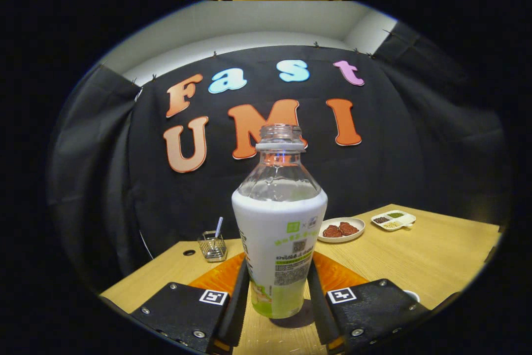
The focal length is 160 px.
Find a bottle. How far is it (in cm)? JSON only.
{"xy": [279, 236], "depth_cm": 8.2}
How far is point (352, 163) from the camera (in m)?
0.707
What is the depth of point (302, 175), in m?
0.092
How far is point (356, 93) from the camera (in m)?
0.719
